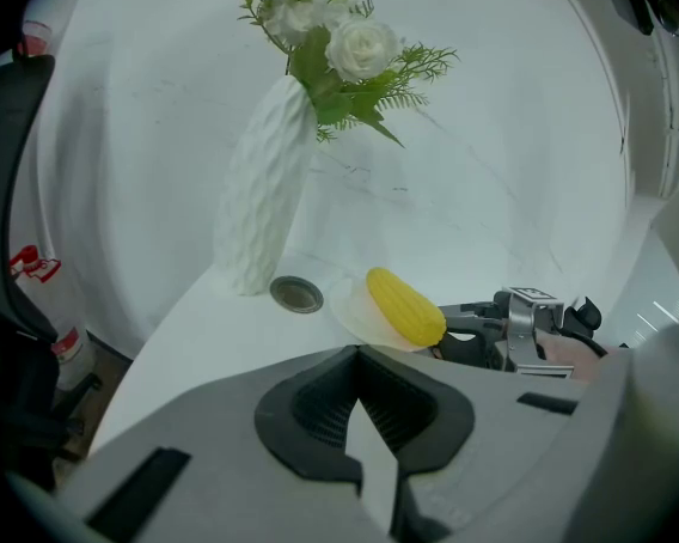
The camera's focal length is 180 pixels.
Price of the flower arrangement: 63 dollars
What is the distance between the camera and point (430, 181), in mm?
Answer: ~285 millimeters.
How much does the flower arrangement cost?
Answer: The flower arrangement costs 63 dollars.
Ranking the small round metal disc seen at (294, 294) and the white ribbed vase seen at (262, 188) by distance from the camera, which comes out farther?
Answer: The small round metal disc.
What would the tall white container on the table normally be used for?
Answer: It is normally used for holding and displaying flowers.
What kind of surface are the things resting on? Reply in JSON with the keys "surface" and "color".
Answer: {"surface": "table", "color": "white"}
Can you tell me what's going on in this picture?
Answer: A wide-angle view from a gripper shows a white table with a textured vase of white flowers, a yellow ear of corn on a white plate, and another gripper device reaching in from the right.
